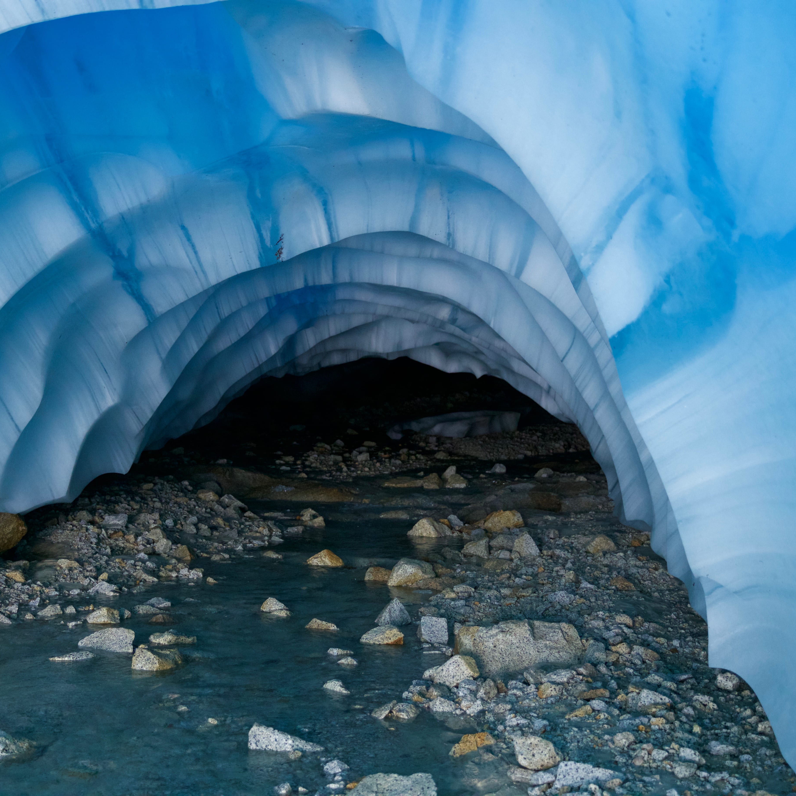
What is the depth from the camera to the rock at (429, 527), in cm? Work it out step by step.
Edges: (409, 530), (451, 532)
Actual size across the view ≈ 24.7 cm
Size in the image = sqrt((451 - 409)^2 + (532 - 530)^2) = 42 px
Focal length ≈ 850 px
Depth = focal length * actual size / size in the image = 850 * 24.7 / 42 = 499.9 cm
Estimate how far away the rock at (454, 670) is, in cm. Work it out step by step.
Edges: (425, 678), (473, 659)
Actual size across the view ≈ 17.0 cm
Size in the image = sqrt((473 - 425)^2 + (678 - 659)^2) = 52 px
Depth = focal length * actual size / size in the image = 850 * 17.0 / 52 = 277.9 cm
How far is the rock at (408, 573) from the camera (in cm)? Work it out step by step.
Edges: (390, 573), (435, 573)
Actual size across the view ≈ 21.2 cm
Size in the image = 435 - 390 = 45 px
Depth = focal length * actual size / size in the image = 850 * 21.2 / 45 = 400.4 cm
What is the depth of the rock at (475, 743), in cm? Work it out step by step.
Edges: (449, 754), (492, 737)
Actual size across the view ≈ 12.5 cm
Size in the image = sqrt((492 - 449)^2 + (754 - 737)^2) = 46 px
Depth = focal length * actual size / size in the image = 850 * 12.5 / 46 = 231.0 cm
